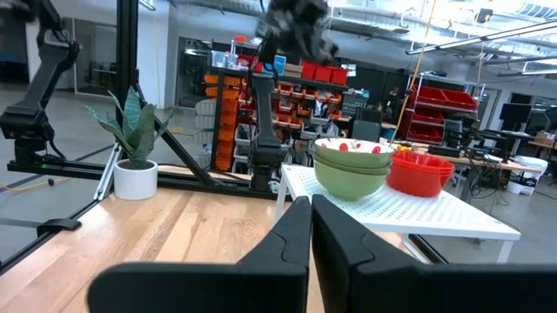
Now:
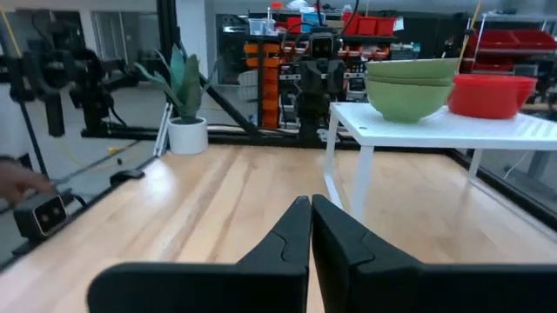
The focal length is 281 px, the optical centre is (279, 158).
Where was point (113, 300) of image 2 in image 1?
on the gripper
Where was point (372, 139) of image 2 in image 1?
hidden
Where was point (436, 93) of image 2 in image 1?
[374, 178]
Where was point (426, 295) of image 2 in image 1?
on the gripper
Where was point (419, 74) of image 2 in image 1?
[359, 161]
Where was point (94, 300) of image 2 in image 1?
on the gripper
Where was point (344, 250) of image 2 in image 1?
on the gripper
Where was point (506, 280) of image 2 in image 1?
on the gripper
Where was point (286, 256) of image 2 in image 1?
on the gripper
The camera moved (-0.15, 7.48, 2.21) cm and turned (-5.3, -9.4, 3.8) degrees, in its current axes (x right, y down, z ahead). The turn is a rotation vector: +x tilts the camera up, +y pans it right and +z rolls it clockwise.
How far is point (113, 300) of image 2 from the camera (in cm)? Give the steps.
In image 1: it moves with the camera, so can't triangulate
Depth ≈ 3.6 cm
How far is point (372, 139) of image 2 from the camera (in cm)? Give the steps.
In image 1: hidden, so can't triangulate
Depth ≈ 35.8 cm
